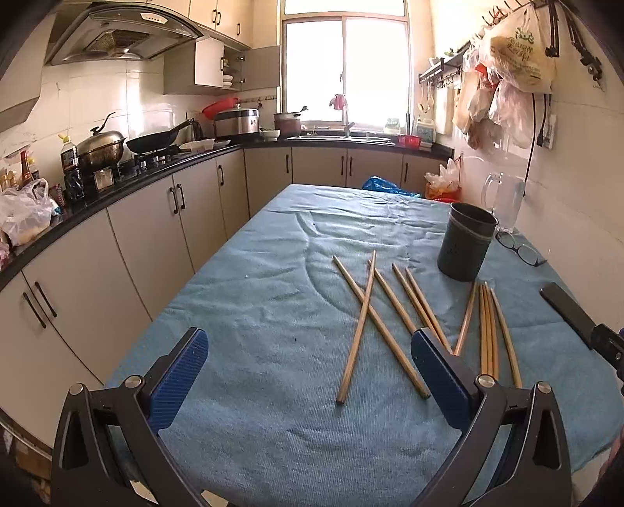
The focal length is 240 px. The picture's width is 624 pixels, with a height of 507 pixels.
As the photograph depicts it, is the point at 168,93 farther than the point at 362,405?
Yes

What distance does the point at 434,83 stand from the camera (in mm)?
1296

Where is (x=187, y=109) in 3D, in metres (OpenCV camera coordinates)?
(-0.989, -1.214, 1.461)

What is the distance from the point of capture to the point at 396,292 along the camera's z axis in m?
0.30

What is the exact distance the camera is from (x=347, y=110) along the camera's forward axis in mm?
1667

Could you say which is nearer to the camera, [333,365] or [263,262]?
[333,365]

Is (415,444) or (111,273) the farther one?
(111,273)

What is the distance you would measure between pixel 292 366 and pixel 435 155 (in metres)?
1.58

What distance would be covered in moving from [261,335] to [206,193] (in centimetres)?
119.7

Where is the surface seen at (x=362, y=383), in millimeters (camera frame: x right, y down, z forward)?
(46, 109, 187)

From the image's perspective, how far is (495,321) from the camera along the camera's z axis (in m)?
0.24

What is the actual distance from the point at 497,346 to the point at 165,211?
116.1 centimetres

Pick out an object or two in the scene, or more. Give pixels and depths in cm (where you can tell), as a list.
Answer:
- clear jug (503,199)
- blue cloth (254,296): 28.3 cm
- dark round holder (466,242): 28.5 cm

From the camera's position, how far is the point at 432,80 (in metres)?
1.27

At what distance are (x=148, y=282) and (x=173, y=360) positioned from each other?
3.313 feet

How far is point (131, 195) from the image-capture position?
69.6 cm

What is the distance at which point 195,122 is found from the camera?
4.812ft

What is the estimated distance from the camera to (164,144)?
1.01 meters
